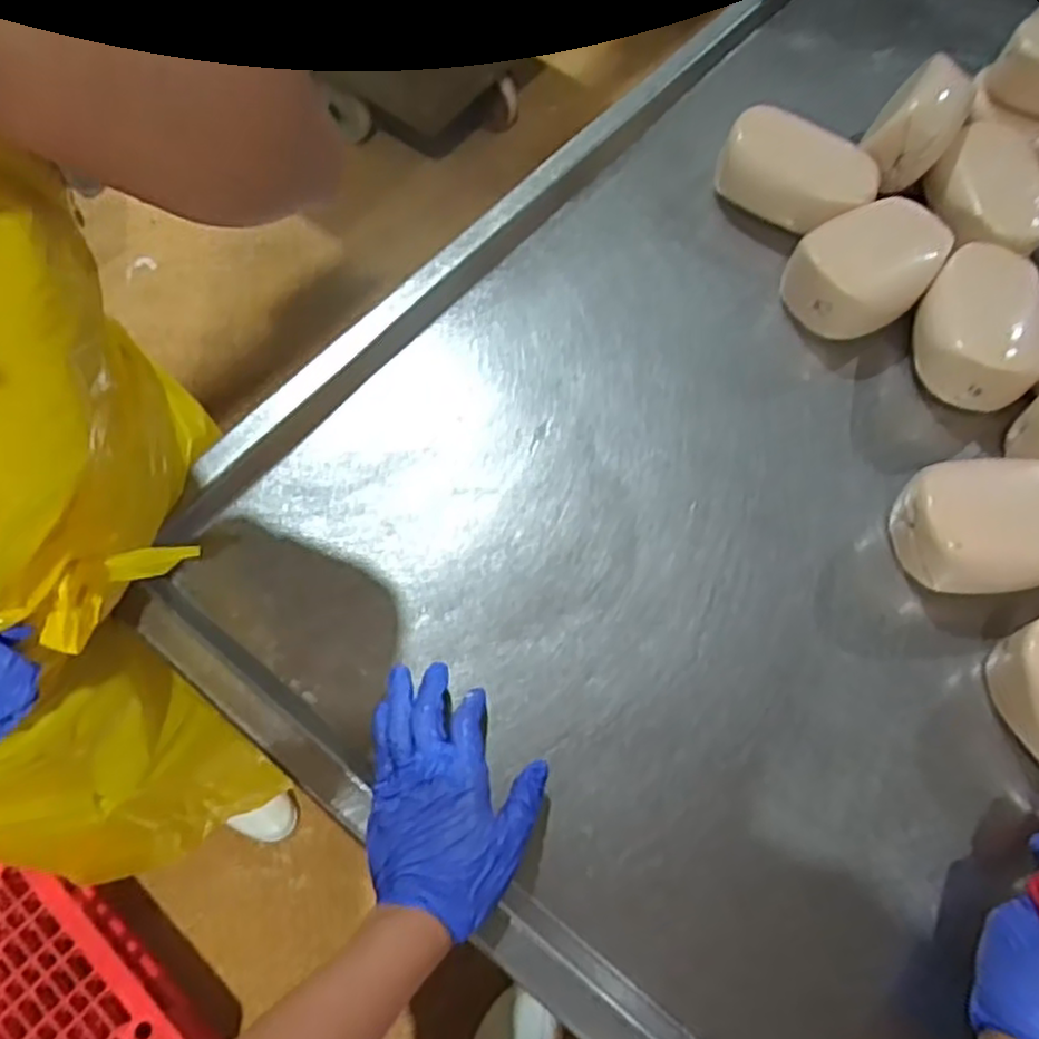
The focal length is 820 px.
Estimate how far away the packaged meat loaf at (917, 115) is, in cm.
79.1
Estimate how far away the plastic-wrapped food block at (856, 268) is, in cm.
74.2
